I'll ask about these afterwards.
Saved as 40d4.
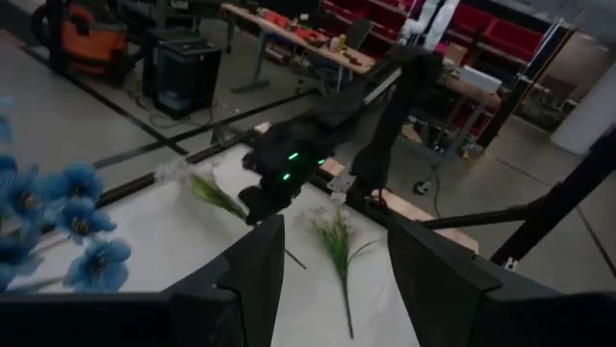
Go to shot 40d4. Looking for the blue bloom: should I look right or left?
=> left
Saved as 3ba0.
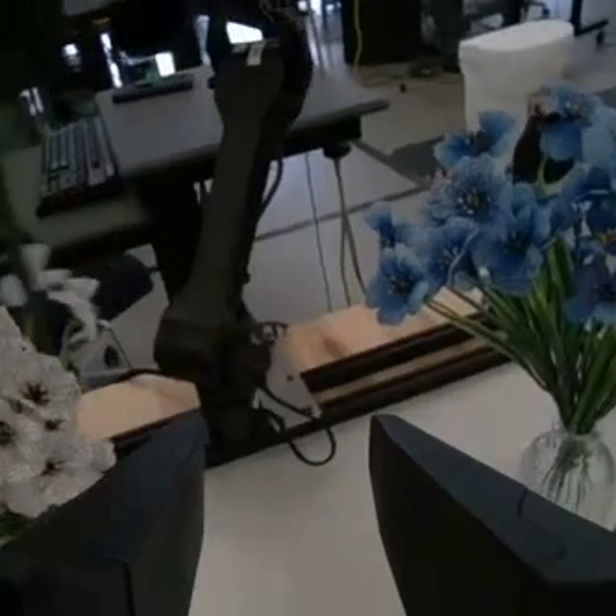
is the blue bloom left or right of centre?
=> right
